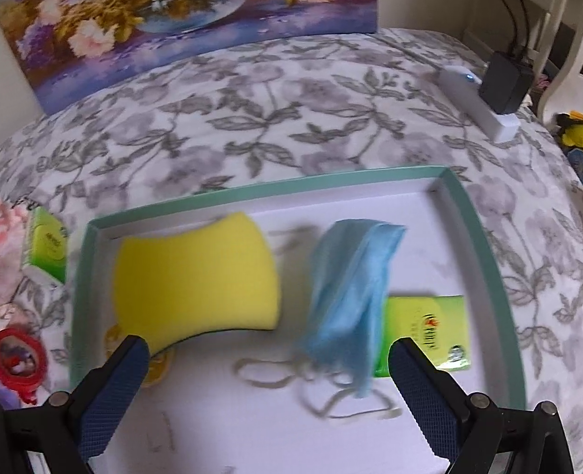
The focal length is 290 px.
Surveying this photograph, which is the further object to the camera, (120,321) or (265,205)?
(265,205)

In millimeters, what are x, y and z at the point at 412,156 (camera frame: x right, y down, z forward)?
(112, -74, 242)

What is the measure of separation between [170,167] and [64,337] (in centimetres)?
18.2

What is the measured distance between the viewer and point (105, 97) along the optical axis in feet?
1.102

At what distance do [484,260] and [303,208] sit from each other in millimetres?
140

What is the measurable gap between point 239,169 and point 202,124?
8.3 centimetres

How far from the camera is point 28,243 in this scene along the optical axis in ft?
0.544

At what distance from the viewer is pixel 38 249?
0.555 feet

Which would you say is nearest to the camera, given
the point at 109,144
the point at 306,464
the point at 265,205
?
the point at 306,464

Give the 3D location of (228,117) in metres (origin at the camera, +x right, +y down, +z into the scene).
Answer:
(-0.063, -0.125, 0.276)

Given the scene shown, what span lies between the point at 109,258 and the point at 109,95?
29.9 cm

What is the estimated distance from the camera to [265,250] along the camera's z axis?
0.548 feet

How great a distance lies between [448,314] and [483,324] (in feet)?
0.155

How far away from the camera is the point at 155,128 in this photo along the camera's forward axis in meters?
0.276

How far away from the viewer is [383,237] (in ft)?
0.451

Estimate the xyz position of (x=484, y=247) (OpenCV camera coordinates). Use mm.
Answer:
(137, 5, 170)

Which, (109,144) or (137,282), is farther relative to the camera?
(109,144)

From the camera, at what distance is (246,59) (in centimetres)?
33.7

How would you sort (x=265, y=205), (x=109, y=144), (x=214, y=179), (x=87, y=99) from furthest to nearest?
(x=87, y=99) → (x=109, y=144) → (x=214, y=179) → (x=265, y=205)

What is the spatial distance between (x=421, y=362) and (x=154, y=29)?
1.573 ft

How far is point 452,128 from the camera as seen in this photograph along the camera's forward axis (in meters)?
0.262

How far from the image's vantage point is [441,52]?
350 mm

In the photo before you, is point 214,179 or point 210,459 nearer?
point 210,459
